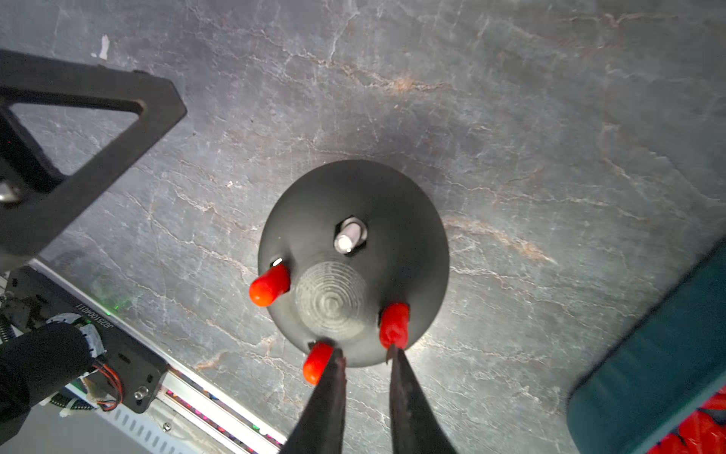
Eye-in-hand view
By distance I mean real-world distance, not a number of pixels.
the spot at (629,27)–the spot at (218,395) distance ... 47.6 cm
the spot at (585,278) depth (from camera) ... 21.0 cm
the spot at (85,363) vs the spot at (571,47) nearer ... the spot at (571,47)
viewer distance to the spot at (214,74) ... 22.2 cm
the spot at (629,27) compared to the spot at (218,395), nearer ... the spot at (629,27)
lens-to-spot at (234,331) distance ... 26.3 cm
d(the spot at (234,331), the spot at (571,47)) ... 37.2 cm
